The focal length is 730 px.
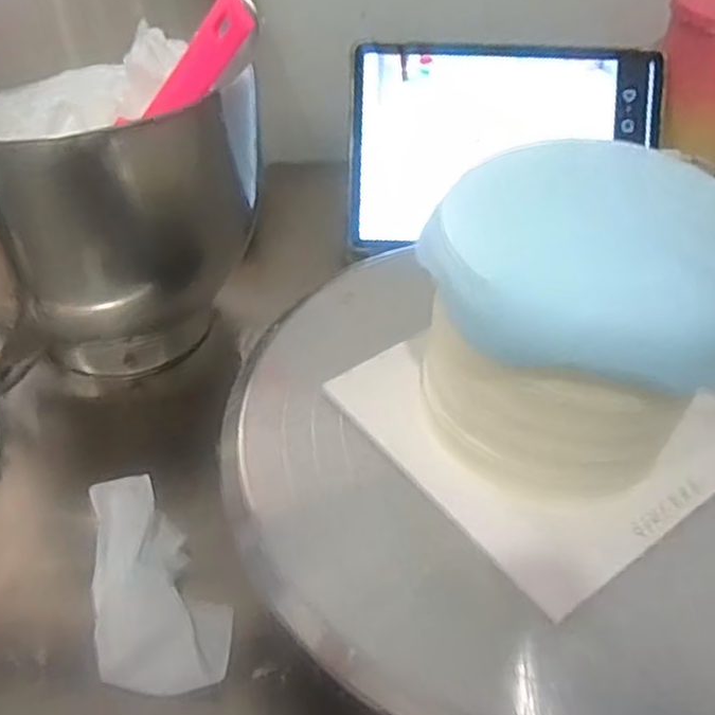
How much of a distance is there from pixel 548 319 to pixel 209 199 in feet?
0.936

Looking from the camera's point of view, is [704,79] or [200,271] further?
[704,79]

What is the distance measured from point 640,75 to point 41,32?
0.455m

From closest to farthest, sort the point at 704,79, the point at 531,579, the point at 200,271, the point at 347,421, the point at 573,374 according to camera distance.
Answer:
1. the point at 573,374
2. the point at 531,579
3. the point at 347,421
4. the point at 200,271
5. the point at 704,79

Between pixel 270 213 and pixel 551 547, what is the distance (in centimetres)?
46.8

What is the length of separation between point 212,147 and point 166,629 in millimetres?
281

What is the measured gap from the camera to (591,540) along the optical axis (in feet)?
0.951

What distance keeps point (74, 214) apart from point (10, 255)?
45mm

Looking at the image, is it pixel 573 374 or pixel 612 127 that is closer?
pixel 573 374

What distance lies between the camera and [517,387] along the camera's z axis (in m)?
0.268

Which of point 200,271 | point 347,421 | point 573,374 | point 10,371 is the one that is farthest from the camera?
point 200,271

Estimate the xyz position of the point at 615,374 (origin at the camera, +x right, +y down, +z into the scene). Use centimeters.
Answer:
(8.6, 0.6, 24.6)

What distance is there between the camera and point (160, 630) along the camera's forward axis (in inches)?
14.61

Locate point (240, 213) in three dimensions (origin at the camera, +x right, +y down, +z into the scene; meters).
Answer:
(-0.079, -0.096, 0.501)

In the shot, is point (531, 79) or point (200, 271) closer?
point (200, 271)

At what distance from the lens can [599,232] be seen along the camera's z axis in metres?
0.256

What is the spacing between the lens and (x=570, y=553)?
285 millimetres

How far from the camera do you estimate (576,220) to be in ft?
0.850

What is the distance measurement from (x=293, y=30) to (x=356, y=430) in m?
0.471

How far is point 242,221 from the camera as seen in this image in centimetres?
50.7

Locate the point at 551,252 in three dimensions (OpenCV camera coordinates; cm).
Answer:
(6.6, -3.5, 25.5)

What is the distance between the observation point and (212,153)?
0.455 m

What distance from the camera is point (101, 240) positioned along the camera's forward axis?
45.1 centimetres
